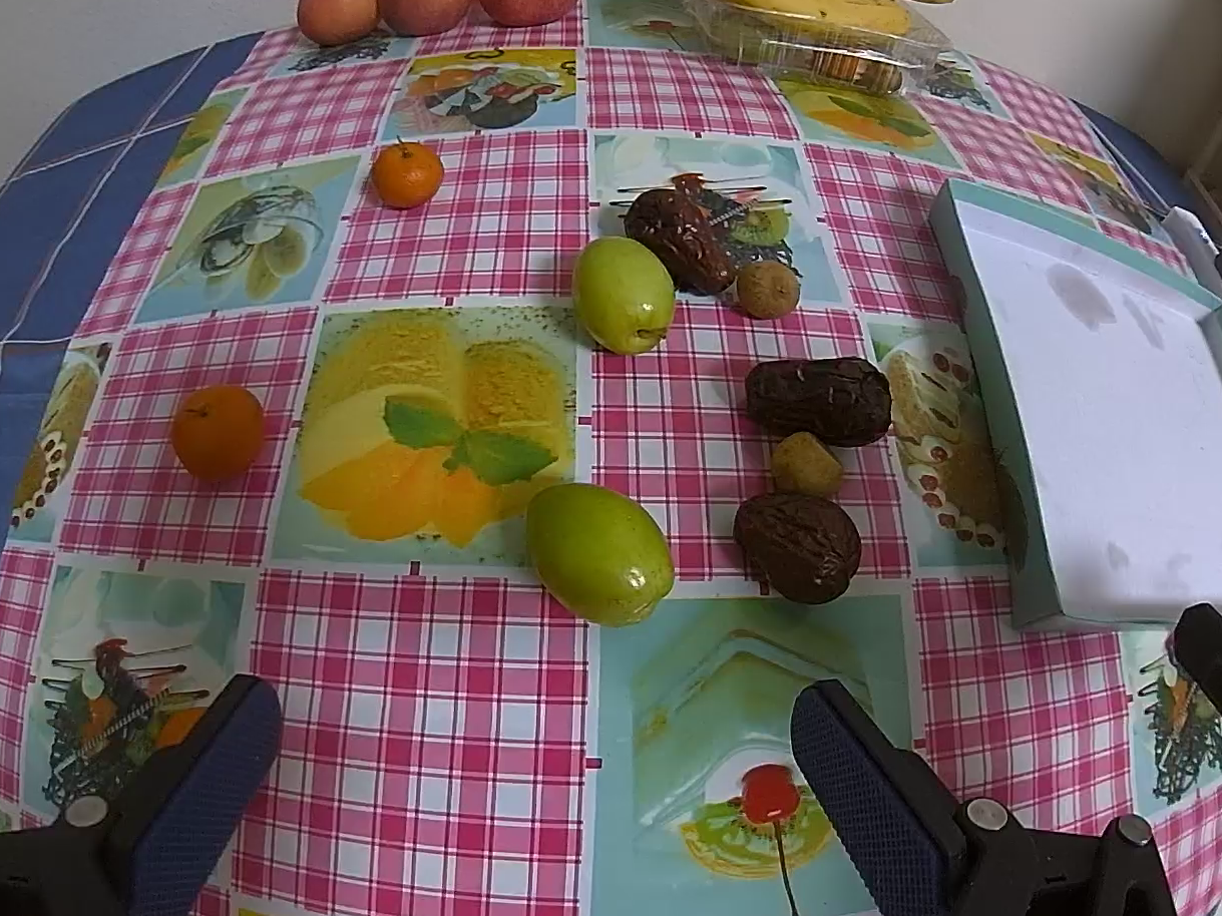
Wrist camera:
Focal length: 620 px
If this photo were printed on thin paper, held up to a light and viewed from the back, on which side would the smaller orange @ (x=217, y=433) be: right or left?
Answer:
Right
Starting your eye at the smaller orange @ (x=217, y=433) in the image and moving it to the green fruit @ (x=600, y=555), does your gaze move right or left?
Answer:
Right
